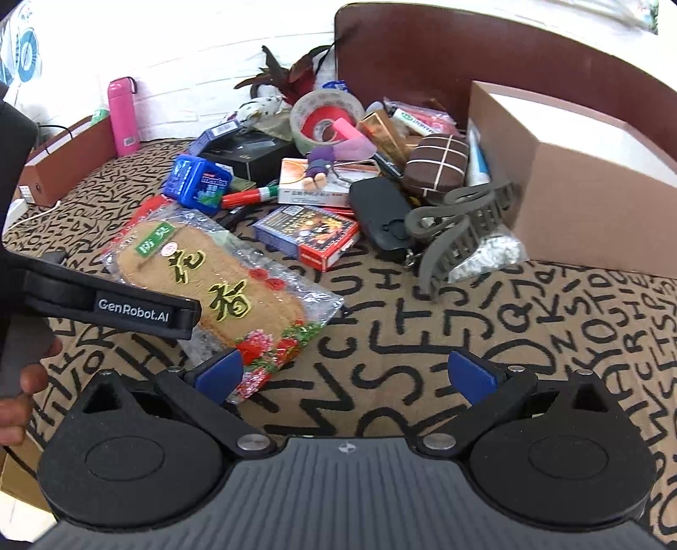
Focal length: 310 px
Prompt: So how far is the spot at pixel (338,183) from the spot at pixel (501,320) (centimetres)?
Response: They're about 20.0 centimetres apart.

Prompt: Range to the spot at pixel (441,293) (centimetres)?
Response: It's roughly 23.4 centimetres from the lens.

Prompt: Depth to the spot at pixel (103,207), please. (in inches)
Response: I'd estimate 14.9 inches.

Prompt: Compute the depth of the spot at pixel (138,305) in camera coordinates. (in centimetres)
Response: Depth: 12.3 centimetres.

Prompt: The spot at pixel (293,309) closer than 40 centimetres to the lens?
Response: Yes

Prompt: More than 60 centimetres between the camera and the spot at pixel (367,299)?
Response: No

